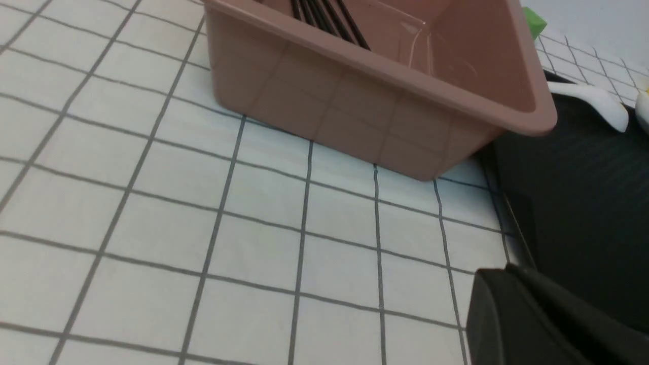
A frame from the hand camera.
If I'm looking through this camera, how far away is the point at (410,178)?

332 mm

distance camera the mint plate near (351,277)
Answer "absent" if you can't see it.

absent

Q: distance between the point at (445,313) and the point at (77,162)?

220 mm

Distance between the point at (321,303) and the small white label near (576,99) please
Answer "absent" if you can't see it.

absent

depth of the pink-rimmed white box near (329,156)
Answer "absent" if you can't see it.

absent

